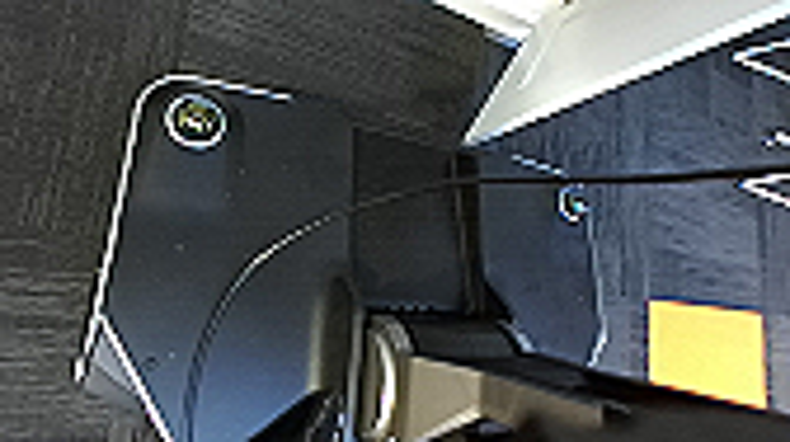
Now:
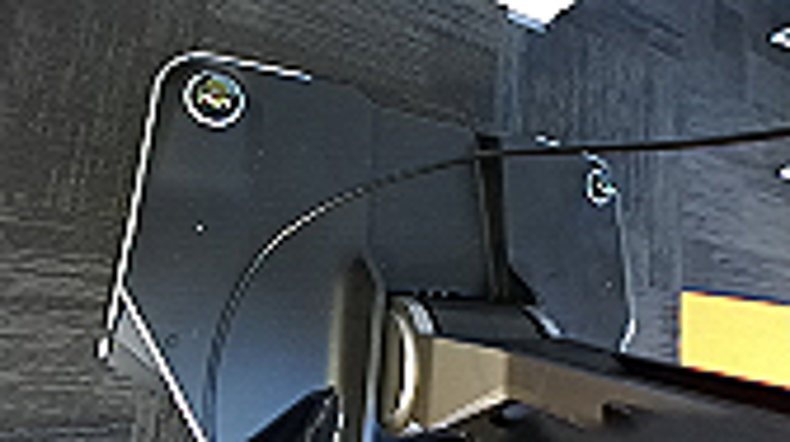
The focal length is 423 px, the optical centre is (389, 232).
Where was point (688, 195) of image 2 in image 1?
[656, 206]
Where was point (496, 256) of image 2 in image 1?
[472, 272]
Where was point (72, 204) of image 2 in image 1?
[48, 220]
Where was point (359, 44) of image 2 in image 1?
[341, 62]
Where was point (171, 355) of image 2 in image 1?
[151, 377]
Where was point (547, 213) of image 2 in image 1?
[522, 230]
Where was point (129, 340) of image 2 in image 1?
[106, 364]
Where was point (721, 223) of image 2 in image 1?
[688, 233]
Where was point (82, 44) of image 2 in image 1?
[58, 57]
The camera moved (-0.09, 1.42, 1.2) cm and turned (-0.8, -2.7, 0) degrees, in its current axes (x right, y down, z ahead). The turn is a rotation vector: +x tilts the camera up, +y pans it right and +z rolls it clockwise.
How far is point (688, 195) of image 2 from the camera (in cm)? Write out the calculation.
In image 1: (656, 206)
Lens distortion: small
Corrected for the turn = (656, 206) rotated by (0.8, 2.7, 0) degrees = (685, 199)
Disparity in y = 199 - 195 = 4 px, too small to triangulate
Depth by eye ≈ 120.7 cm
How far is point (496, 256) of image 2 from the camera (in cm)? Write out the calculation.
In image 1: (472, 272)
Lens distortion: small
Corrected for the turn = (472, 272) rotated by (0.8, 2.7, 0) degrees = (493, 266)
Disparity in y = 266 - 256 = 10 px
Pixels from centre = 266 - 232 = 34 px
Depth = (focal length * move down - pixels from centre * move ahead) / disparity = (423 * 1.42 - 34 * 1.2) / 10 = (600.66 - 40.8) / 10 = 559.86 / 10 = 56.0 cm
